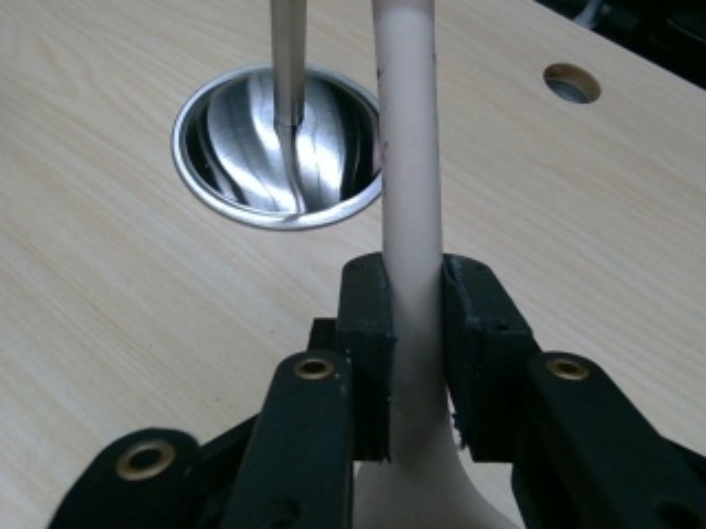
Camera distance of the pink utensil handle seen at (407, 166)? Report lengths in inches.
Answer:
3.6 inches
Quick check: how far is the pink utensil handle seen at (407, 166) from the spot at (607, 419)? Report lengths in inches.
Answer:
2.2 inches
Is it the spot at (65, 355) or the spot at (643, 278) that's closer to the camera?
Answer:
the spot at (65, 355)
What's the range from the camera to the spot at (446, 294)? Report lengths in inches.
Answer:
3.7 inches
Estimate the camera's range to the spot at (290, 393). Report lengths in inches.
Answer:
2.6 inches
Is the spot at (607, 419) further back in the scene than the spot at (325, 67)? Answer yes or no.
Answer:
no
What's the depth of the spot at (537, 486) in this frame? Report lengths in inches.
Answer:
2.7 inches
